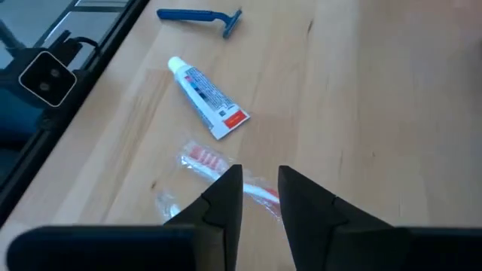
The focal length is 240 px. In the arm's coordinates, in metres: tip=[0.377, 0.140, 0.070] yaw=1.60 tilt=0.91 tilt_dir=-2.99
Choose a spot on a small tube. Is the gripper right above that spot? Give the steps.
Small tube: pixel (223, 116)
Spot straight below the gripper: (272, 216)
Offset right in the image: about -0.038 m
Offset up in the image: about 0.088 m
Image right, in the arm's axes = (cos(yaw), sin(yaw)) = (cos(1.60), sin(1.60)) = (-0.029, 1.000)
Image up, in the arm's axes = (-sin(yaw), cos(yaw)) = (-1.000, -0.029)
Move = offset right * image right + offset up * image up = -0.038 * (-0.029, 1.000) + 0.088 * (-1.000, -0.029) = (-0.087, -0.041) m
Target = tip + move = (0.377, 0.140) + (-0.087, -0.041) = (0.290, 0.099) m
Length of the move = sqrt((-0.087)^2 + (-0.041)^2) = 0.096 m
Lined up (within 0.02 m)? 0.096 >= 0.02, so no
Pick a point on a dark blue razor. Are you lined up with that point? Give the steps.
Dark blue razor: pixel (168, 14)
Spot straight below the gripper: (272, 216)
Offset right in the image: about -0.115 m
Offset up in the image: about 0.250 m
Image right, in the arm's axes = (cos(yaw), sin(yaw)) = (cos(1.60), sin(1.60)) = (-0.029, 1.000)
Image up, in the arm's axes = (-sin(yaw), cos(yaw)) = (-1.000, -0.029)
Move = offset right * image right + offset up * image up = -0.115 * (-0.029, 1.000) + 0.250 * (-1.000, -0.029) = (-0.247, -0.122) m
Target = tip + move = (0.377, 0.140) + (-0.247, -0.122) = (0.130, 0.018) m
Length of the move = sqrt((-0.247)^2 + (-0.122)^2) = 0.275 m
Lined up (within 0.02 m)? 0.275 >= 0.02, so no
